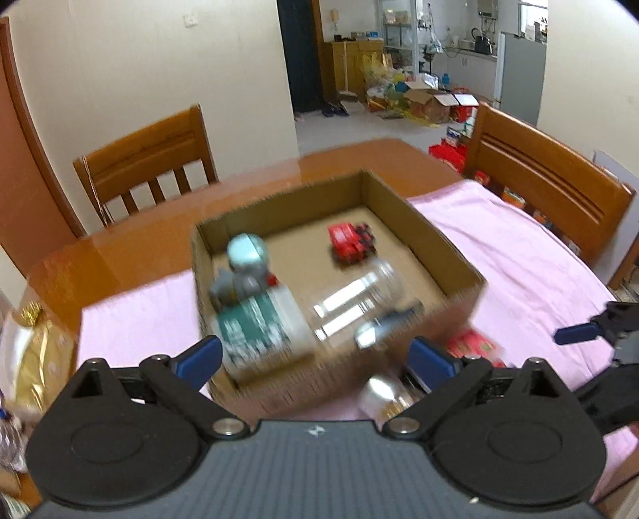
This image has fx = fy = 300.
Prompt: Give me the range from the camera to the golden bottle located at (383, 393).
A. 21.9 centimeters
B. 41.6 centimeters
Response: A

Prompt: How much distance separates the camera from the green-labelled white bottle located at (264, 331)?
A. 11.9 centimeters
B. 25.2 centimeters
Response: B

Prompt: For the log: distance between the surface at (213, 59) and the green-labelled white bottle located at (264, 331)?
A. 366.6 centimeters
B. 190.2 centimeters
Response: B

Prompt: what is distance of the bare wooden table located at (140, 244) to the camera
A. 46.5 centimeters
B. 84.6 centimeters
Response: A

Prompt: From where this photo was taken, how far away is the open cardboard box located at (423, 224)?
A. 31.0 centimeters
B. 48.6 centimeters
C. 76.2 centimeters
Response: A

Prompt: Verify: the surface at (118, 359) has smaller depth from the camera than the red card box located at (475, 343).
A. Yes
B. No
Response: B

